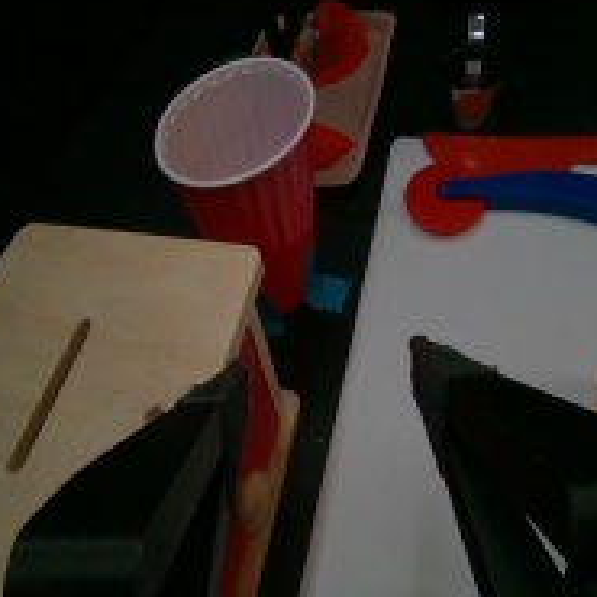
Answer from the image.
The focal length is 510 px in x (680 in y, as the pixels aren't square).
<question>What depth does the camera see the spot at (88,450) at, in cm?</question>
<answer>approx. 22.4 centimetres</answer>
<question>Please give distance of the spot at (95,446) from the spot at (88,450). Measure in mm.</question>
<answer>approx. 3 millimetres</answer>
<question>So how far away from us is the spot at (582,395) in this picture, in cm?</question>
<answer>approx. 30.1 centimetres</answer>
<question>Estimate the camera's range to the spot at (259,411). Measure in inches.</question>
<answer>approx. 11.7 inches</answer>
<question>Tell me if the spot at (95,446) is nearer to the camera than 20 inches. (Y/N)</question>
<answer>Y</answer>
